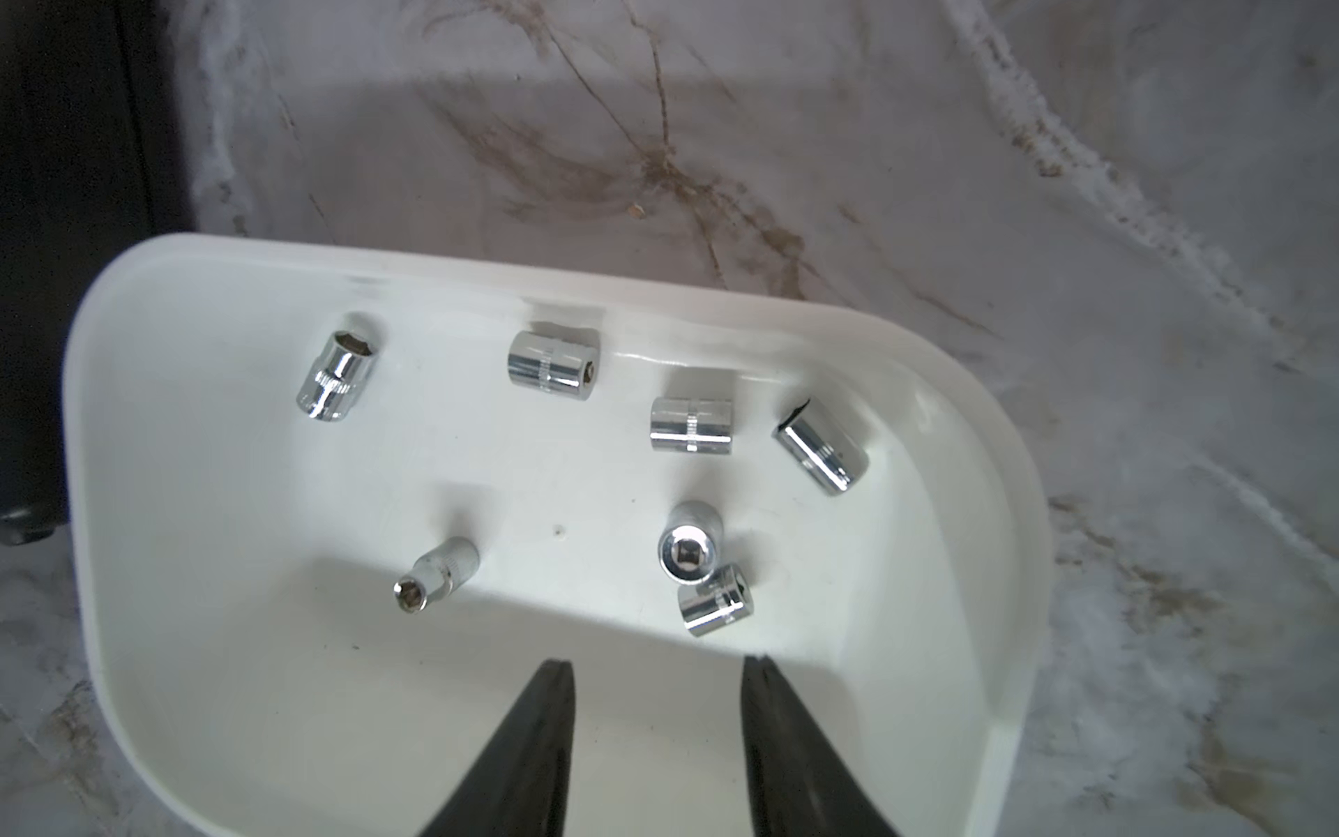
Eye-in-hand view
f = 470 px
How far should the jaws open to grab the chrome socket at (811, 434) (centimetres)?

approx. 1.5 cm

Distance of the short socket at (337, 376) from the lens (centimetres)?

approx. 16.9 cm

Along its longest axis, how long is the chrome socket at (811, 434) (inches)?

approx. 1.0 in

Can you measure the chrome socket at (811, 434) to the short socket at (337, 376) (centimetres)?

approx. 16.5 cm

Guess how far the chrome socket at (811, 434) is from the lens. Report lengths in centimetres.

approx. 13.8 cm

